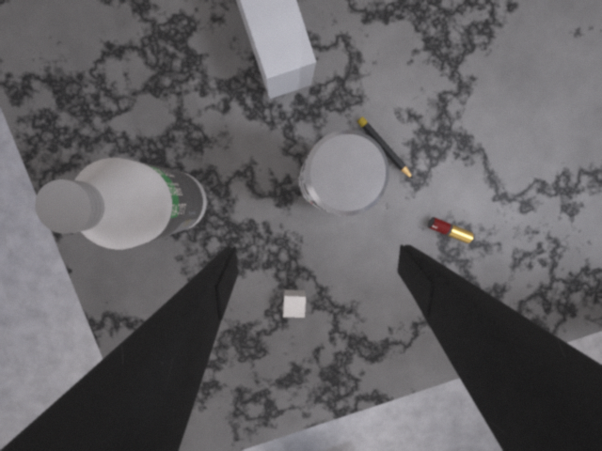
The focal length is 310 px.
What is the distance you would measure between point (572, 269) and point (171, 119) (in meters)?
0.506

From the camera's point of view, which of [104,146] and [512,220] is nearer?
[104,146]

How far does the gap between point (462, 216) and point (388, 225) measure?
0.090m

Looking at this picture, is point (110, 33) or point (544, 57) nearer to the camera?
point (110, 33)

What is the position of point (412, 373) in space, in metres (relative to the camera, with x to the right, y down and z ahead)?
(0.138, 0.183, 0.388)

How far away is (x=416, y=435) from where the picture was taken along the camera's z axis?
1406 millimetres

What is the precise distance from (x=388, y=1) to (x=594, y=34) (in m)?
0.242

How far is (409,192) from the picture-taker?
36.6 centimetres

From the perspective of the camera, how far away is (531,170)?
14.61 inches

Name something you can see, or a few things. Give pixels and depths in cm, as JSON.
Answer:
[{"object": "pencil", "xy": [385, 146], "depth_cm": 35.2}, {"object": "can", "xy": [344, 173], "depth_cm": 23.9}, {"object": "block", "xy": [294, 303], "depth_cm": 34.8}, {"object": "bottle", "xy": [121, 203], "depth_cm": 20.2}, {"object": "battery", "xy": [450, 230], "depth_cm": 35.8}]

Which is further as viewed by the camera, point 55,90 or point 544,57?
point 544,57

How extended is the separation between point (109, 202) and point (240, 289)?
200 millimetres

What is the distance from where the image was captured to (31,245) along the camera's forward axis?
1.247 m

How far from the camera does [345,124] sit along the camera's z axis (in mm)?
356

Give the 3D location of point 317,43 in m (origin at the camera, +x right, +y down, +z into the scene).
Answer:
(0.018, -0.200, 0.346)

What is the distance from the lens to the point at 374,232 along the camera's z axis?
1.210ft

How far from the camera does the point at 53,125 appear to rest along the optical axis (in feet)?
1.117

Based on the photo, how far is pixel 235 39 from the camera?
0.341 metres
